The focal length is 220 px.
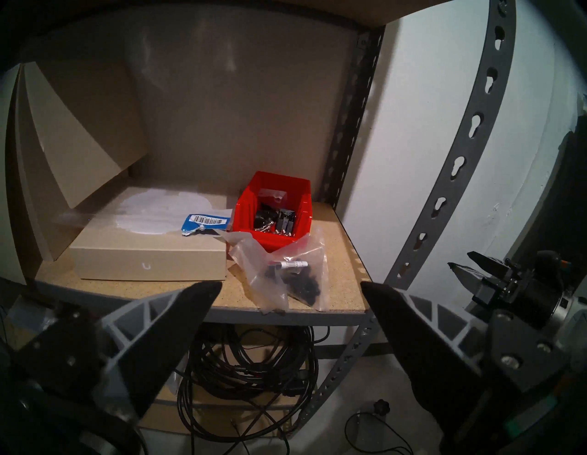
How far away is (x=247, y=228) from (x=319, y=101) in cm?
29.9

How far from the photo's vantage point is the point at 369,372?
93.4cm

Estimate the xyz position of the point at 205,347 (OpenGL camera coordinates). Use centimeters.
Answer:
(-20.2, -28.4, -49.3)

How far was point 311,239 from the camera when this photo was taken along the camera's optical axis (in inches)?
10.65

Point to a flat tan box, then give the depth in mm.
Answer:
(149, 250), 230 mm

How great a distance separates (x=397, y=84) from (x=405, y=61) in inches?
1.92

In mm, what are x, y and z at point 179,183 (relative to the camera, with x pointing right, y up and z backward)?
(-201, 77, -386)

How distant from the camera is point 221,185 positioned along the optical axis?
0.407 meters

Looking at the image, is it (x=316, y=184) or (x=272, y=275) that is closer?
(x=272, y=275)

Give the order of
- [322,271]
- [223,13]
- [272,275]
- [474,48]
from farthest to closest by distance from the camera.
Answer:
[474,48] → [223,13] → [322,271] → [272,275]

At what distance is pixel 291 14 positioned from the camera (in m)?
0.336

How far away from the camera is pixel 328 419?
74.3 cm

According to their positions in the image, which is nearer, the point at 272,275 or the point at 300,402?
the point at 272,275

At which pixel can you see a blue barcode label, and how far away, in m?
[204,222], 0.280 m

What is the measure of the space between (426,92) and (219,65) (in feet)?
1.419

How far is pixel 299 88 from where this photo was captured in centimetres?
41.3

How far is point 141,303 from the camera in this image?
7.4cm

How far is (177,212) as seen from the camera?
30.3 cm
